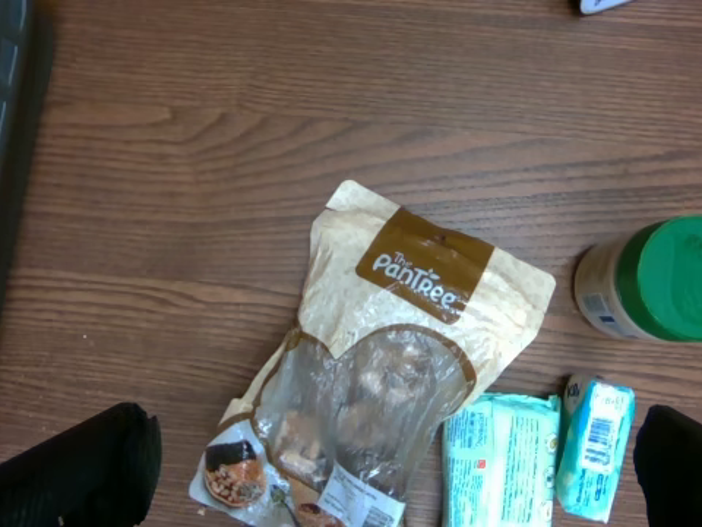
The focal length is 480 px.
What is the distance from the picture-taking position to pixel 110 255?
1.108 ft

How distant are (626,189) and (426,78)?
0.535ft

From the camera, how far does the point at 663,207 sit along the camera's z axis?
31.9 centimetres

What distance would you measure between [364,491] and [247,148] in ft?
0.778

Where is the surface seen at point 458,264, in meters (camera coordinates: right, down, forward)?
(0.067, 0.000, 0.293)

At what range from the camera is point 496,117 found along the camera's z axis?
1.095 feet

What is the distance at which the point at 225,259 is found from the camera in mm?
333

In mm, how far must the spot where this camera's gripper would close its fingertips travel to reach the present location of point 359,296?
192

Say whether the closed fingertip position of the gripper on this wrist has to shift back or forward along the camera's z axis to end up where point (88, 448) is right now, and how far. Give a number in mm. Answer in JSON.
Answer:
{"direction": "back", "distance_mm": 17}

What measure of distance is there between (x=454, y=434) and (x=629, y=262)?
14.1 centimetres

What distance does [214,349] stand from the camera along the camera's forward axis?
32.6 cm

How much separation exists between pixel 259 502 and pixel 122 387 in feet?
0.396

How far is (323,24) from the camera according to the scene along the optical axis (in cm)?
35.0

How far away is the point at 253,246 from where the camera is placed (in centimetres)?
33.3

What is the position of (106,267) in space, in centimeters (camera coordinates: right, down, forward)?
(-16.8, 0.3, 33.7)

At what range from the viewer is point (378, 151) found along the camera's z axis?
1.102 ft

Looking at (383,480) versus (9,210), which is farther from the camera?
(9,210)

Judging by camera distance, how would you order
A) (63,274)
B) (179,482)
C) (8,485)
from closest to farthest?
(8,485) → (179,482) → (63,274)

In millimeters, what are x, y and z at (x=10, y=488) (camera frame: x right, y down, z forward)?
(-45, 30, 65)

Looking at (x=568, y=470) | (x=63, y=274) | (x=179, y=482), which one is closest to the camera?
(x=568, y=470)

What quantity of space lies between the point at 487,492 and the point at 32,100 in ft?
1.305

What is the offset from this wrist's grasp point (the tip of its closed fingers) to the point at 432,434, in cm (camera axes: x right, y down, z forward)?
(4.3, 6.7, 18.2)

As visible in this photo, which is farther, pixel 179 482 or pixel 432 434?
pixel 179 482

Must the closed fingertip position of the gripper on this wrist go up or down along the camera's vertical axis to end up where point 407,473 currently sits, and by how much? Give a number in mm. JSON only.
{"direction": "down", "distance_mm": 90}

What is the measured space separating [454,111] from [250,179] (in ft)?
0.499

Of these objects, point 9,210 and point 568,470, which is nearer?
point 568,470

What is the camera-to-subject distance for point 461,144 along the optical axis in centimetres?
33.3
